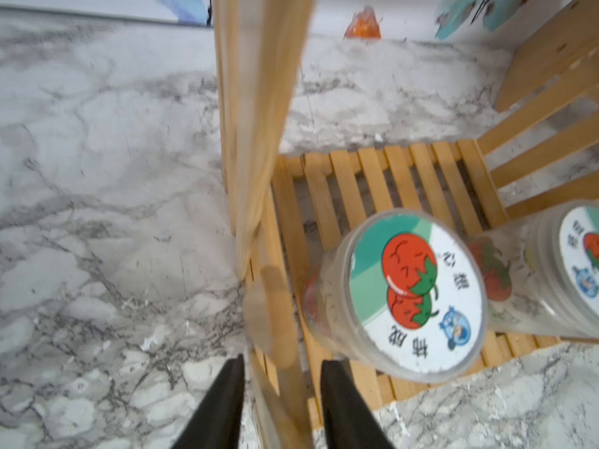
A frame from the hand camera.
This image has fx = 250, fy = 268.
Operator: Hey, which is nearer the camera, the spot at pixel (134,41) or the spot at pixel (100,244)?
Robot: The spot at pixel (100,244), by the look of it.
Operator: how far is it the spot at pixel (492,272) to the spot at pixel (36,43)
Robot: It's about 0.457 meters.
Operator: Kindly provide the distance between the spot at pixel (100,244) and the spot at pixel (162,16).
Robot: That's roughly 0.256 meters.
